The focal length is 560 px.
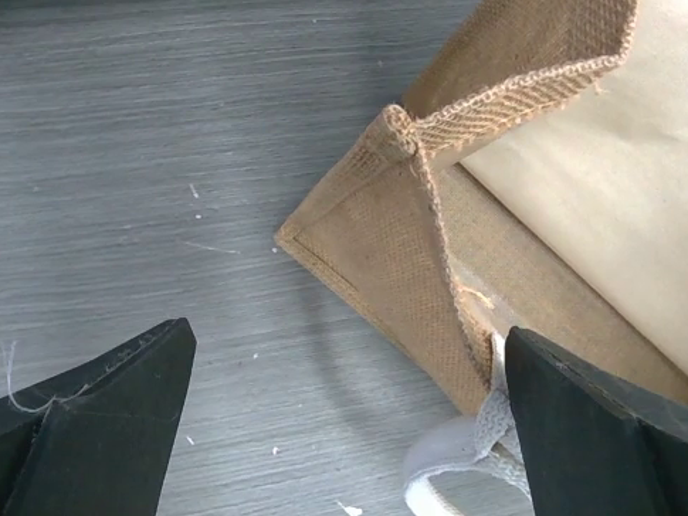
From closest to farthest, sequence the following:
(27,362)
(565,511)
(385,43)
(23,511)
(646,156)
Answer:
(23,511) < (565,511) < (646,156) < (27,362) < (385,43)

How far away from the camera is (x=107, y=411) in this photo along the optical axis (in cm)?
9.9

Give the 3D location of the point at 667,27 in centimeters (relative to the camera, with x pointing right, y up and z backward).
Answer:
(13.7, 9.8, -23.1)

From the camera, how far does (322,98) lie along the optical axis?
397 mm

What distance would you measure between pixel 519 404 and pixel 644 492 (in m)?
0.058

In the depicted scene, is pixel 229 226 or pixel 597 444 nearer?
pixel 597 444

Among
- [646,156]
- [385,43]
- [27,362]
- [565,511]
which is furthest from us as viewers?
[385,43]

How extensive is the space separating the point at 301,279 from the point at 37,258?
6.77 inches

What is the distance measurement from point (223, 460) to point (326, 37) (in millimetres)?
302

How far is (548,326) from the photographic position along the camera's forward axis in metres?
0.401

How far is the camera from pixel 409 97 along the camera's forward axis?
362 millimetres

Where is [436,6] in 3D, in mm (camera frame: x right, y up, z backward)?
(69, 187, -414)

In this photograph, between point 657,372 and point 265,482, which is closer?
point 265,482

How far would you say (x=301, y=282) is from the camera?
1.261 ft

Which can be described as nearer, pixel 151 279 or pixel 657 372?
pixel 151 279

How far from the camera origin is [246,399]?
37.3 centimetres

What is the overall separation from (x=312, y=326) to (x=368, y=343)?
40 millimetres

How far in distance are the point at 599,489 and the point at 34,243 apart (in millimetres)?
369

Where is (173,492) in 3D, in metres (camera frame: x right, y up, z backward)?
(-0.112, -0.154, -0.362)

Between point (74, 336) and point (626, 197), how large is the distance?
1.165 feet

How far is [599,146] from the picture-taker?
0.313m

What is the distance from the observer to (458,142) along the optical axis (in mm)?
144

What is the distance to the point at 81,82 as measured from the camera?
0.375 meters
